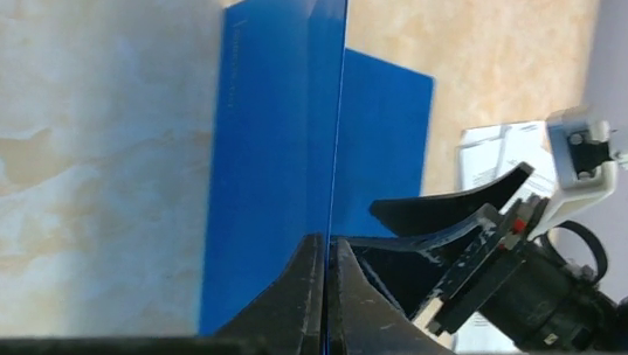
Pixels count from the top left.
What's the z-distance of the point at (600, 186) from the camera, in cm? Roughly 25.6 cm from the viewpoint.
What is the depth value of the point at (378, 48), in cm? About 44.3 cm from the camera.
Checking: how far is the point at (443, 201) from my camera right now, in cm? About 36.9 cm.
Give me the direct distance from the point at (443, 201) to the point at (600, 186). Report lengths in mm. Roughly 126 mm in a straight line.
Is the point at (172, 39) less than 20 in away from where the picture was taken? Yes.
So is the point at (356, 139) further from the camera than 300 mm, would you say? Yes.
